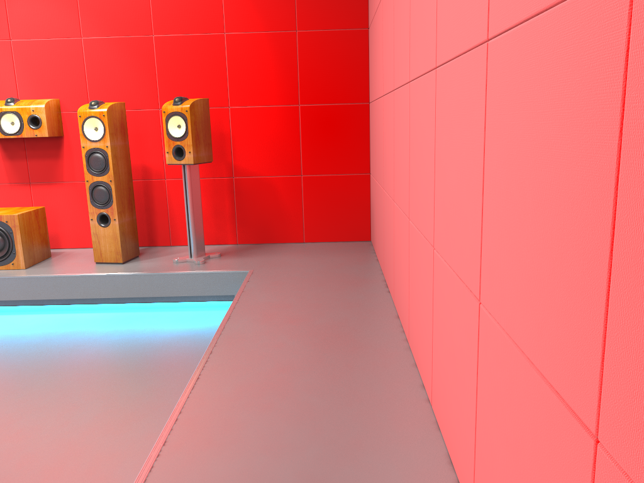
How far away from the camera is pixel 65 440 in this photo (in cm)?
205

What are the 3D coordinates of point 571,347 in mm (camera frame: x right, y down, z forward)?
(309, 131, 690)

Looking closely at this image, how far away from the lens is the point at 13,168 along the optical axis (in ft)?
13.4

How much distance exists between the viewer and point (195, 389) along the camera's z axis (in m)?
1.87

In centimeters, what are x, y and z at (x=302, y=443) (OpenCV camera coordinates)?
(-5, 56, 154)

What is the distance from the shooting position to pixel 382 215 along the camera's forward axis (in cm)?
321

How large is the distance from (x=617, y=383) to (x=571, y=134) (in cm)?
29

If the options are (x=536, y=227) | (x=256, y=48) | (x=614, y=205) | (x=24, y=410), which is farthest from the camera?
(x=256, y=48)

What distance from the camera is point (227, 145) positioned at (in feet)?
13.2

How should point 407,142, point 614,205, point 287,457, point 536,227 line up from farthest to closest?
point 407,142, point 287,457, point 536,227, point 614,205

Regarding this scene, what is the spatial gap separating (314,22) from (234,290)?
6.29 feet

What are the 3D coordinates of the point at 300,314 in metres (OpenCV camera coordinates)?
(-0.10, 0.34, 2.60)

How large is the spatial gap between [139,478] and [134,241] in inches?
103

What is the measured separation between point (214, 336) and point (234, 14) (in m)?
2.48

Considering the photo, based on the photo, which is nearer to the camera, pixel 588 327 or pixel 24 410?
pixel 588 327

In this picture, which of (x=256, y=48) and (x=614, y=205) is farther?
(x=256, y=48)

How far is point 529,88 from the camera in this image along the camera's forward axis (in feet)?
2.66

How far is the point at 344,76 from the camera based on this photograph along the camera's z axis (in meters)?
3.92

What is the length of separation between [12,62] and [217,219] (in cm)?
179

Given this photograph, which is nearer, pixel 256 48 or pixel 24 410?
pixel 24 410

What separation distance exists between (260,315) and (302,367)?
625 mm

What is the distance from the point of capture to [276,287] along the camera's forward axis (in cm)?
303

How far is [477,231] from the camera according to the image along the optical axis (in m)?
1.12
